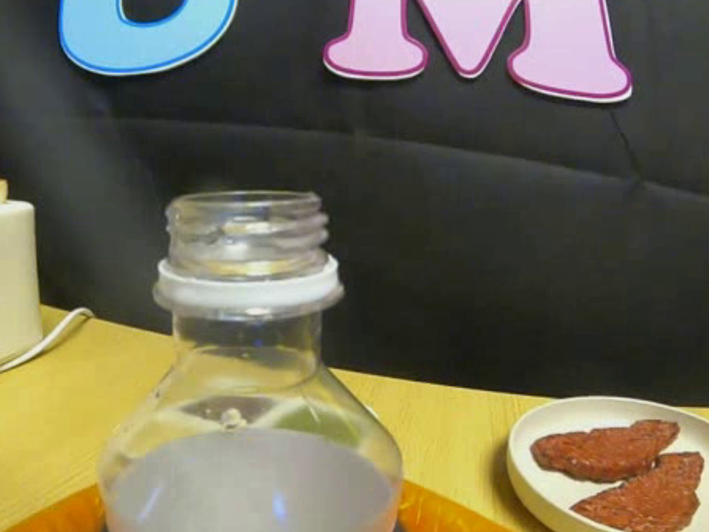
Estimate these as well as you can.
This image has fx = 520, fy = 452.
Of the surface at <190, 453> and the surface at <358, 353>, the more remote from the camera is the surface at <358, 353>.
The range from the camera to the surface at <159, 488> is 8.2 centimeters.
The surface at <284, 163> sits 56.0 centimeters from the camera.
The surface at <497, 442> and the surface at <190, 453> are 31.1 centimeters apart.
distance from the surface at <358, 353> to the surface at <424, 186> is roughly 22.5 centimeters
